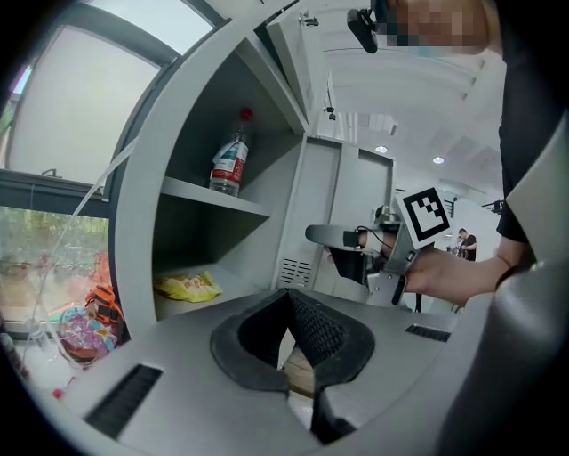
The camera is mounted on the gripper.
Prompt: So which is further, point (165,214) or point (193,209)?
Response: The more distant is point (193,209).

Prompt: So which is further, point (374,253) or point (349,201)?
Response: The more distant is point (349,201).

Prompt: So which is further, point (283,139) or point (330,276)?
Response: The more distant is point (283,139).

